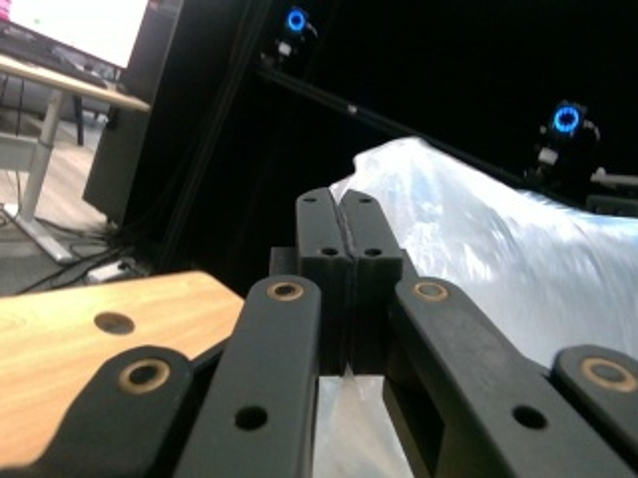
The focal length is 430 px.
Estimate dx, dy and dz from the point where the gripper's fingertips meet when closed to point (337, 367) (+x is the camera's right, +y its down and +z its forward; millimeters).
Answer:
(2, 32, -15)

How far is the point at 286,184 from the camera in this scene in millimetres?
1625

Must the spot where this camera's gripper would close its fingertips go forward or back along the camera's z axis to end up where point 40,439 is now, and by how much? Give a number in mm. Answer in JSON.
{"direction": "forward", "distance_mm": 242}

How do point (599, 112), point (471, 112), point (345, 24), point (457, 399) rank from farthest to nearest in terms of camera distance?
point (345, 24)
point (471, 112)
point (599, 112)
point (457, 399)

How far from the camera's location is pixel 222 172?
1.654 m

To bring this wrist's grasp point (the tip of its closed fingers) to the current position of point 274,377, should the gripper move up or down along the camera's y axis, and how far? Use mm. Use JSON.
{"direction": "down", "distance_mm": 23}

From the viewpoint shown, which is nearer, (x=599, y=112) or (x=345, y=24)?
(x=599, y=112)

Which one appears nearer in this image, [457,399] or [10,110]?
[457,399]

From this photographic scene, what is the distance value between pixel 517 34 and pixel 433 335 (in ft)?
4.617

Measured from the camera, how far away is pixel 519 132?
121.0 cm

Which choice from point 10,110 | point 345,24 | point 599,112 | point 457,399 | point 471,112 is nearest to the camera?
point 457,399

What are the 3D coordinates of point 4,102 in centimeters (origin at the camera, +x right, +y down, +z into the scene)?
(-172.2, -74.9, 230.4)

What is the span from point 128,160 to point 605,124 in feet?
5.620

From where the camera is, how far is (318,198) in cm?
12.1

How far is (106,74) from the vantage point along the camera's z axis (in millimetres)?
1784

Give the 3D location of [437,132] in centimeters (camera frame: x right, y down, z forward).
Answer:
(35.7, -32.2, 131.6)

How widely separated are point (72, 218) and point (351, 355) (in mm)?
2399

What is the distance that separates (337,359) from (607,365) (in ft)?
0.159

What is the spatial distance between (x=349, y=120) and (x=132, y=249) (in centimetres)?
118.5

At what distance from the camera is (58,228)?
1.975m

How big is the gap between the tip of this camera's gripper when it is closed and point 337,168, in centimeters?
142.7

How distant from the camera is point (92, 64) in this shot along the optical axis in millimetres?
1729

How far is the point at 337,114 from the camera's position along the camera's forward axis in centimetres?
149.2

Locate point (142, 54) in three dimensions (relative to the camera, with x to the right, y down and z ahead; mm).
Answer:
(-729, -762, 1758)

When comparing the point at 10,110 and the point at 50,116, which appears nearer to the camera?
the point at 50,116

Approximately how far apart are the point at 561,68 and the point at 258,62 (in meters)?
0.959

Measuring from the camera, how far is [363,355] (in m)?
0.092
